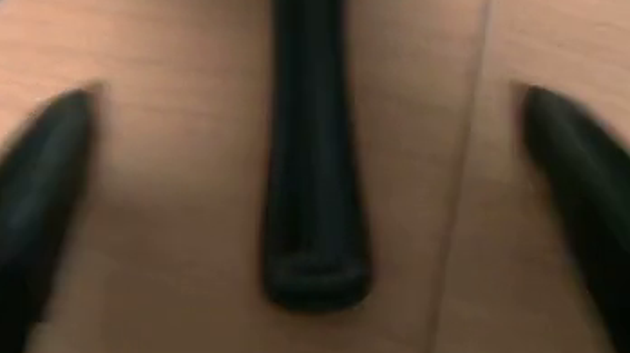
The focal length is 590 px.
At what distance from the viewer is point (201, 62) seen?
0.437 ft

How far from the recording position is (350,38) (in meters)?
0.136

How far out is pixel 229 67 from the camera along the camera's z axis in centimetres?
13.3

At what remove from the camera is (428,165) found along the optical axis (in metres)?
0.129

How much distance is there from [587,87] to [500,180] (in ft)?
0.100

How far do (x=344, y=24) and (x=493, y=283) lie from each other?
64 mm

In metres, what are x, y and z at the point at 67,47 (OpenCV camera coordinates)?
(-0.059, -0.030, 0.133)

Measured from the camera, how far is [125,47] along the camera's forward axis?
0.134 metres

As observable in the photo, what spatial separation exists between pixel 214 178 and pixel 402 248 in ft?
0.137

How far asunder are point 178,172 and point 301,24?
43mm

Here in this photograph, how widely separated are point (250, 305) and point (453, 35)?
7.6 centimetres

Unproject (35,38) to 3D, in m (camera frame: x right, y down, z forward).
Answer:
(-0.067, -0.033, 0.134)

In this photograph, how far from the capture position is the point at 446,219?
0.126m

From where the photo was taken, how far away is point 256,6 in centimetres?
13.8

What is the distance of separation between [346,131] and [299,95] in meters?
0.013

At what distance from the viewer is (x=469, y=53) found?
136 mm

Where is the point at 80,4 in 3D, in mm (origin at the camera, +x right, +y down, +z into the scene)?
(-57, -42, 137)

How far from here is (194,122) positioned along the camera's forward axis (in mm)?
129
